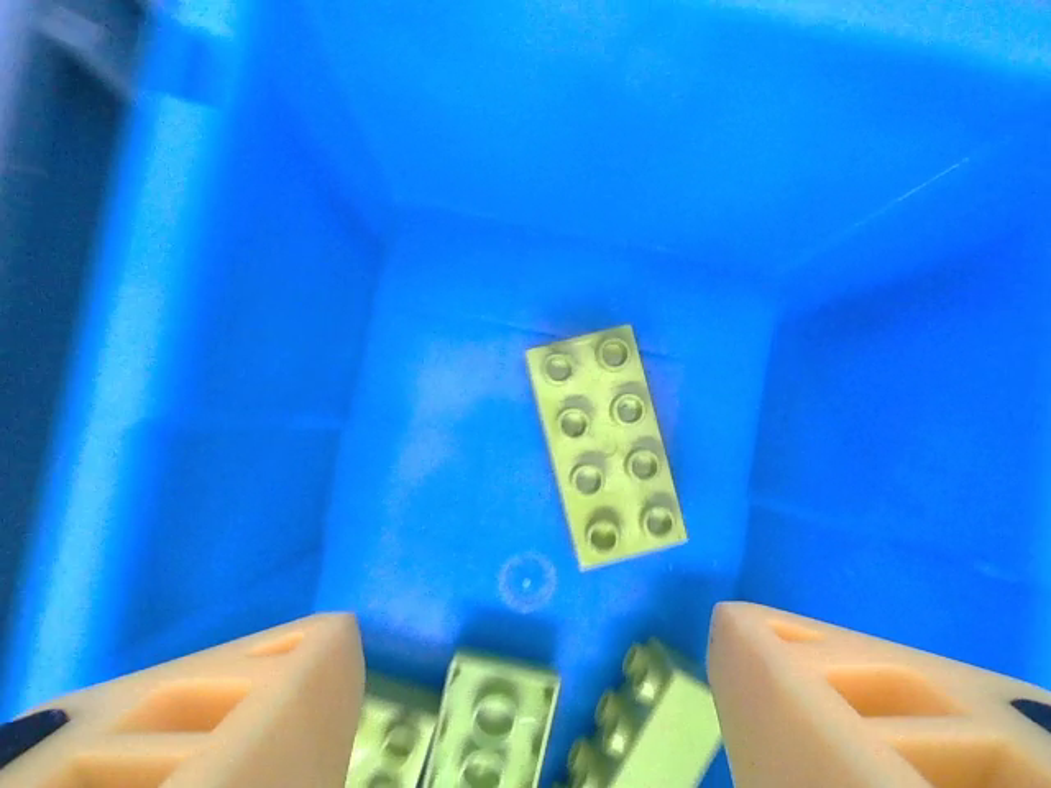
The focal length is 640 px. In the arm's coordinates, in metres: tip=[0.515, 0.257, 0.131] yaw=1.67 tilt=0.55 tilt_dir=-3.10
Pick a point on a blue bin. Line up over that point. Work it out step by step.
Blue bin: pixel (214, 329)
Spot straight below the gripper: (522, 548)
Error right in the image ≈ -0.051 m
Error up in the image ≈ 0.048 m
Image right, in the arm's axes = (cos(yaw), sin(yaw)) = (cos(1.67), sin(1.67)) = (-0.099, 0.995)
Image up, in the arm's axes = (-sin(yaw), cos(yaw)) = (-0.995, -0.099)
Move = error right × image right + error up × image up = -0.051 × (-0.099, 0.995) + 0.048 × (-0.995, -0.099) = (-0.043, -0.055) m
Target = tip + move = (0.515, 0.257) + (-0.043, -0.055) = (0.472, 0.202) m
Distance to move = √((-0.043)² + (-0.055)²) = 0.070 m
Already lined up (within 0.02 m)? 0.070 ≥ 0.02, so no
